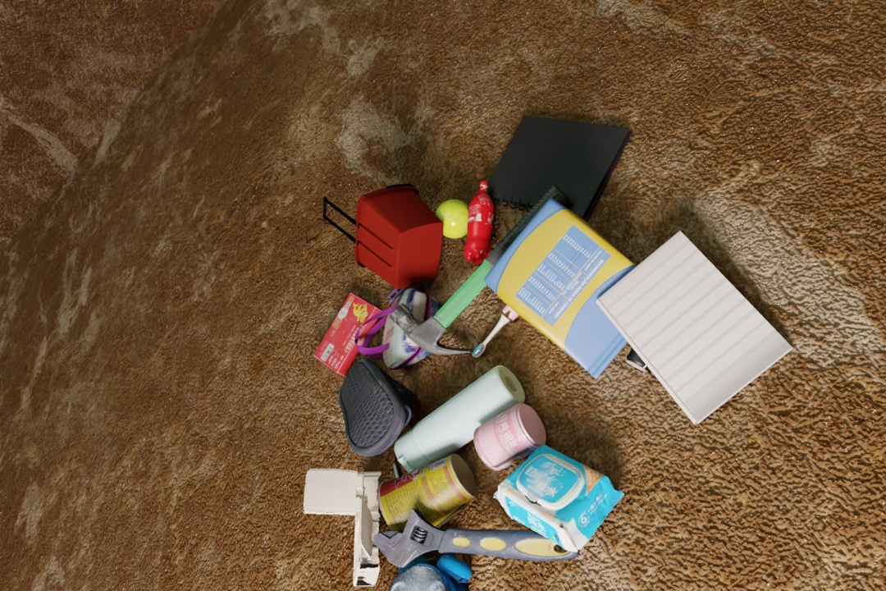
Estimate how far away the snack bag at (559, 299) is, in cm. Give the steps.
Endpoints: (509, 247), (626, 342)
Actual size: about 20.8 cm
Size in pixels = sqrt((626 - 509)^2 + (342 - 247)^2) = 151 px
Focal length: about 750 px
Depth = focal length * actual size / size in pixels = 750 * 20.8 / 151 = 103.3 cm
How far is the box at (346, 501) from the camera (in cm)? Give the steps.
Endpoints: (355, 471), (354, 586)
Actual size: about 15.9 cm
Size in pixels = sqrt((355 - 354)^2 + (586 - 471)^2) = 115 px
Depth = focal length * actual size / size in pixels = 750 * 15.9 / 115 = 103.7 cm
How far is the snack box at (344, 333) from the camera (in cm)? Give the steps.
Endpoints: (365, 301), (327, 366)
Actual size: about 13.6 cm
Size in pixels = sqrt((365 - 327)^2 + (366 - 301)^2) = 75 px
Depth = focal length * actual size / size in pixels = 750 * 13.6 / 75 = 136.0 cm
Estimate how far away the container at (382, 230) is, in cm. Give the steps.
Endpoints: (325, 220), (440, 220)
Actual size: about 19.6 cm
Size in pixels = 440 - 325 = 115 px
Depth = focal length * actual size / size in pixels = 750 * 19.6 / 115 = 127.8 cm
